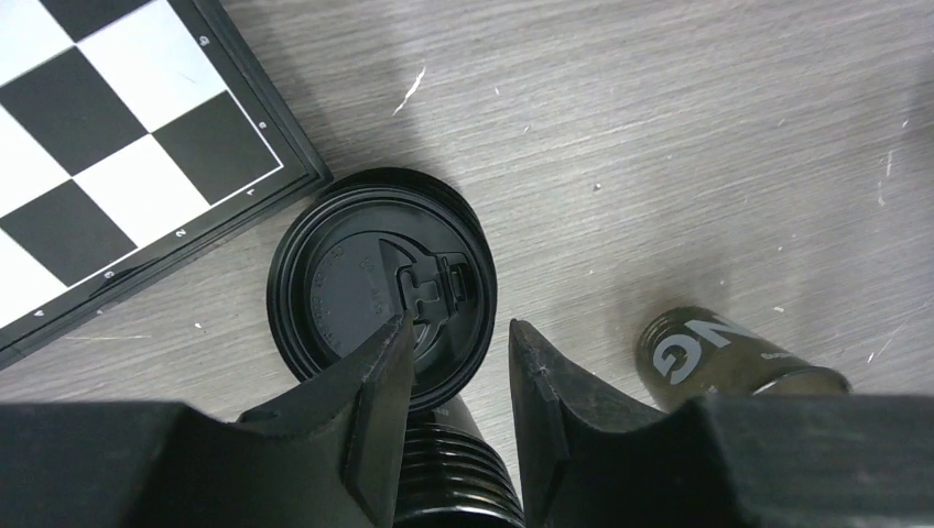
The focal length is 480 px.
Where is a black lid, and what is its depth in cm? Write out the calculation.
Pixel: (383, 255)
Opposite edges: (276, 252), (493, 314)
Size in the image = √((493 - 276)² + (314 - 252)²) = 226 px
True size ≈ 8.9 cm
Distance from the camera = focal length × true size / size in the image = 480 × 8.9 / 226 = 18.9 cm
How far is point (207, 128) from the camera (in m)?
0.190
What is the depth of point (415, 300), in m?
0.194
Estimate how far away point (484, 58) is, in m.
0.223
